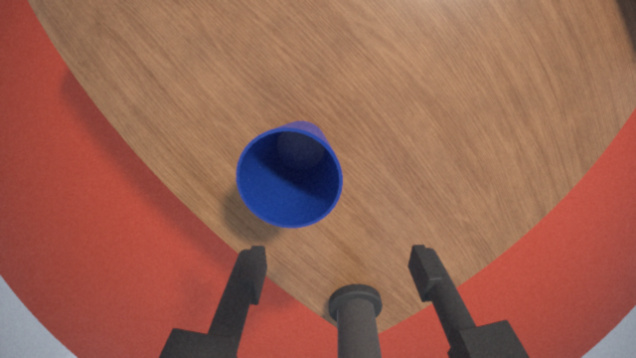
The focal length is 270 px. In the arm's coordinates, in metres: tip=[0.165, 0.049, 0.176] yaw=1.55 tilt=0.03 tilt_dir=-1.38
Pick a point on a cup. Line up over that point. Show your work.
Cup: at (289, 175)
Going straight down, the gripper lands at: (334, 172)
Error right in the image ~ -0.050 m
Error up in the image ~ -0.028 m
Image right, in the arm's axes = (cos(yaw), sin(yaw)) = (cos(1.55), sin(1.55)) = (0.021, 1.000)
Image up, in the arm's axes = (-sin(yaw), cos(yaw)) = (-1.000, 0.021)
Move = error right * image right + error up * image up = -0.050 * (0.021, 1.000) + (-0.028) * (-1.000, 0.021) = (0.027, -0.051) m
Target = tip + move = (0.165, 0.049) + (0.027, -0.051) = (0.192, -0.002) m
Distance to move = sqrt(0.027**2 + (-0.051)**2) = 0.058 m
Lined up before moving (within 0.02 m)? 0.058 >= 0.02, so no
